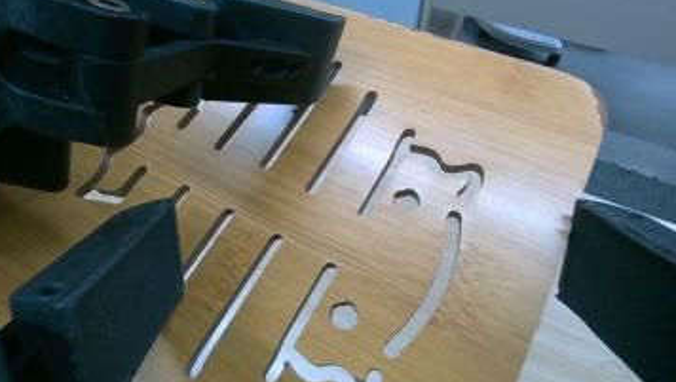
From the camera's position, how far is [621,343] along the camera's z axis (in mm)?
74

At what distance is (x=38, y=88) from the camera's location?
0.06m

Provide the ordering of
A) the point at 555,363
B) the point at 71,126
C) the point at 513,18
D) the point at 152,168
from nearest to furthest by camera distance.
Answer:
the point at 71,126 → the point at 152,168 → the point at 555,363 → the point at 513,18

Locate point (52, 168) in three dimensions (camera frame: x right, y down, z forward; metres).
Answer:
(-0.066, -0.005, 0.094)

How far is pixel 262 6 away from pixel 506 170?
0.209 ft

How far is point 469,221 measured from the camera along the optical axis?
8.7cm

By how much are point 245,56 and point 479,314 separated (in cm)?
7.1

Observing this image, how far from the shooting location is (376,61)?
0.363ft

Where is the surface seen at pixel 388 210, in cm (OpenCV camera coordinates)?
(1.1, 0.4, 9.2)

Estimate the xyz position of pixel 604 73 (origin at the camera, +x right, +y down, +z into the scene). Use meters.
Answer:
(1.151, -0.509, 1.776)

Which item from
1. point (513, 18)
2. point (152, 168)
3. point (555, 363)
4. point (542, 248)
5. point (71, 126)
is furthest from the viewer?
point (513, 18)

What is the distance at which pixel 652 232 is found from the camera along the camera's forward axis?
70mm

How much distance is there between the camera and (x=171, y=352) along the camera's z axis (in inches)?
3.28

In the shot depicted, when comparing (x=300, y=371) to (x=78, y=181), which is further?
(x=78, y=181)

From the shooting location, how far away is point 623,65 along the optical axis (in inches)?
71.87

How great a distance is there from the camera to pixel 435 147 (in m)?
0.10

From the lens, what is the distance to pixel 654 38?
1.17 metres

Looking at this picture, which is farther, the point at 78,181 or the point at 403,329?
the point at 78,181

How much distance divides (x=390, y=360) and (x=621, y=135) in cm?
174.3

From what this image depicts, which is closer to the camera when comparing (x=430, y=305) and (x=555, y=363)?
(x=430, y=305)

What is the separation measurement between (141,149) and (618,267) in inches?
4.30
